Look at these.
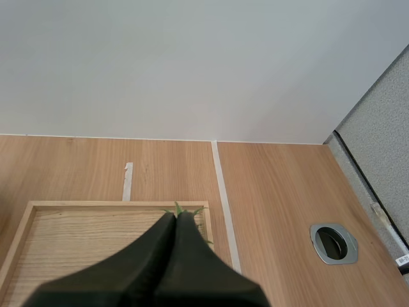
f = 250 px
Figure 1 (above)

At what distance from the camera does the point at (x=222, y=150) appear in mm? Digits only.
504

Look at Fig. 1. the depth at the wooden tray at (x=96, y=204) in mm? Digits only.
362

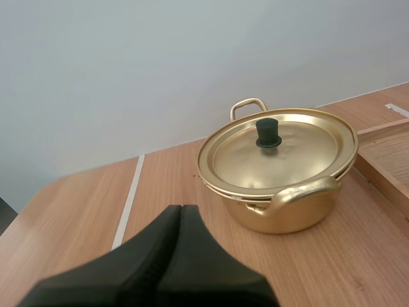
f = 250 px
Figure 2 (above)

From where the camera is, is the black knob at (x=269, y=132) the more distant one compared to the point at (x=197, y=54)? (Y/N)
N

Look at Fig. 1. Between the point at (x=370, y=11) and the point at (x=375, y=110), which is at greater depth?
point at (x=375, y=110)

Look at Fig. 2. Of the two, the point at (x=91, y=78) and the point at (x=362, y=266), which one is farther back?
point at (x=91, y=78)

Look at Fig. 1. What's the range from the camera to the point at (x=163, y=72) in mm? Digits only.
371

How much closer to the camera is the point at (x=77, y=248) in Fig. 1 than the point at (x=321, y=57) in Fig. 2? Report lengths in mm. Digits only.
88

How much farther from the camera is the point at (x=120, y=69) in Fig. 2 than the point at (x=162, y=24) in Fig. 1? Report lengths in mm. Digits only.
101

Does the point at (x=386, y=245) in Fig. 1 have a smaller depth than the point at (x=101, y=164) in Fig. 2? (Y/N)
Y

